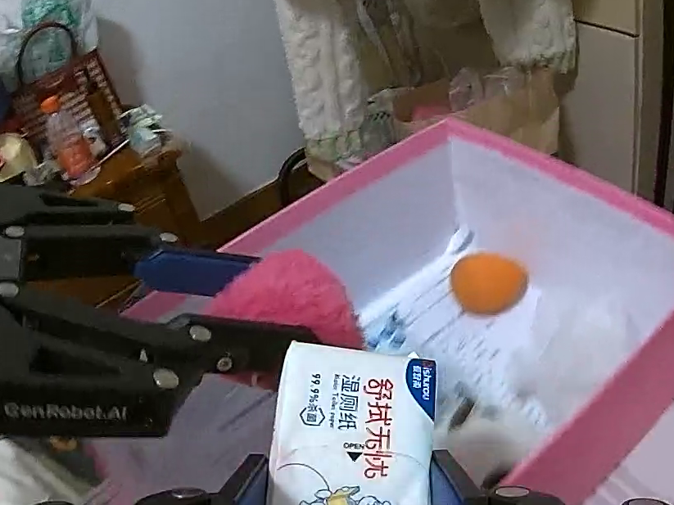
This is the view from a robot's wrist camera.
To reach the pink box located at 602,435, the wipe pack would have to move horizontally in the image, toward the right.
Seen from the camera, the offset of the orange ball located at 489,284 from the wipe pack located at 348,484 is 9 centimeters right, 7 centimeters up and 23 centimeters forward.
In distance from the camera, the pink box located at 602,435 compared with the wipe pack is farther.
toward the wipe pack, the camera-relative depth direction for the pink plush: closer
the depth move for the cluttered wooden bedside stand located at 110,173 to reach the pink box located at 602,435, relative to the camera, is closer
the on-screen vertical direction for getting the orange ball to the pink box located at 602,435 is down
